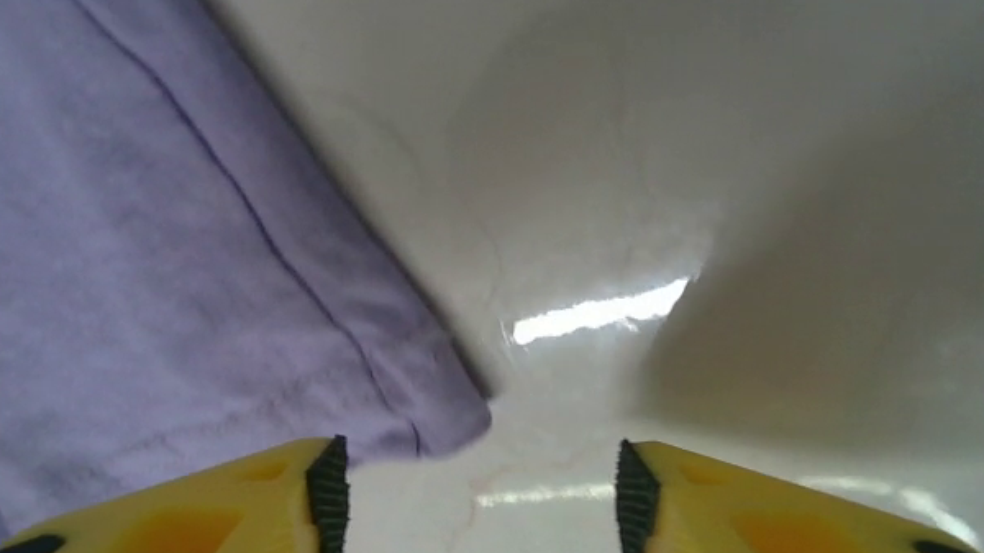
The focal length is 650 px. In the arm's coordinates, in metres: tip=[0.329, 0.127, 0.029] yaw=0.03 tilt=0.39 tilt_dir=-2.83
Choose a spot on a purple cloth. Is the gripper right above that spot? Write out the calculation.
Purple cloth: pixel (427, 411)
Going straight down, the gripper lands at: (514, 403)
Offset right in the picture ≈ -0.016 m
Offset up in the picture ≈ -0.008 m
Picture right, in the arm's axes = (cos(yaw), sin(yaw)) = (cos(0.03), sin(0.03)) = (1.000, 0.030)
Picture up, in the arm's axes = (-sin(yaw), cos(yaw)) = (-0.030, 1.000)
Move = offset right × picture right + offset up × picture up = -0.016 × (1.000, 0.030) + (-0.008) × (-0.030, 1.000) = (-0.016, -0.008) m
Goal = tip + move = (0.329, 0.127) + (-0.016, -0.008) = (0.313, 0.119) m
Distance to move = √((-0.016)² + (-0.008)²) = 0.018 m
Lined up (within 0.02 m)? 0.018 < 0.02, so yes
